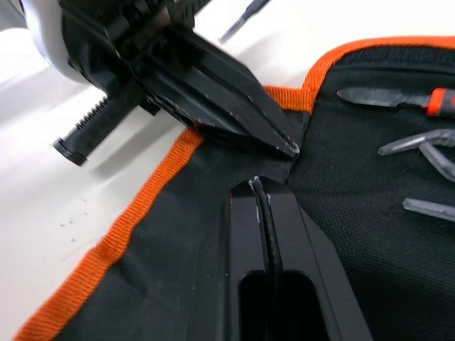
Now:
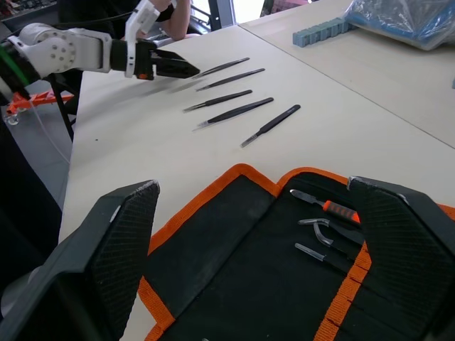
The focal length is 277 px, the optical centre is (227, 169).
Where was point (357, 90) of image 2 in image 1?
out of view
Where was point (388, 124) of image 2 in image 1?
out of view
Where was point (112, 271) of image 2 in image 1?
on the gripper
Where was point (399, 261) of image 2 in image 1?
on the gripper
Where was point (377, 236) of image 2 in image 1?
on the gripper
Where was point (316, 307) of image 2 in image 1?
out of view
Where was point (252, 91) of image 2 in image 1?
out of view
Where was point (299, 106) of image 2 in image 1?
out of view
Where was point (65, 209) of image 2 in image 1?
out of view
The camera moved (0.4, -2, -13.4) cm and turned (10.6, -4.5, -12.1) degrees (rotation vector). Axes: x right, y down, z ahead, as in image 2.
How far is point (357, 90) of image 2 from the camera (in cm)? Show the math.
Same point in image 1: out of view, so can't triangulate
Depth by eye ≈ 36.3 cm
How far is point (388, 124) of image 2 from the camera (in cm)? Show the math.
Same point in image 1: out of view, so can't triangulate
Depth by eye ≈ 30.0 cm
